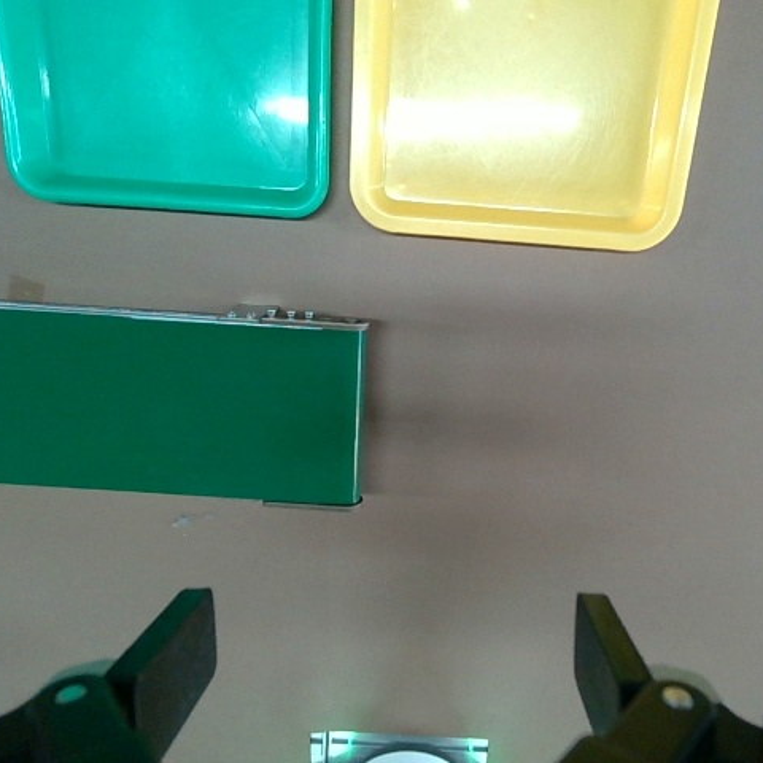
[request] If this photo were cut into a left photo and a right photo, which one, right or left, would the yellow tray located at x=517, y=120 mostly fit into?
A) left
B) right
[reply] B)
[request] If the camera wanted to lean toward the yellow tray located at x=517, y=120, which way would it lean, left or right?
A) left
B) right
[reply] B)
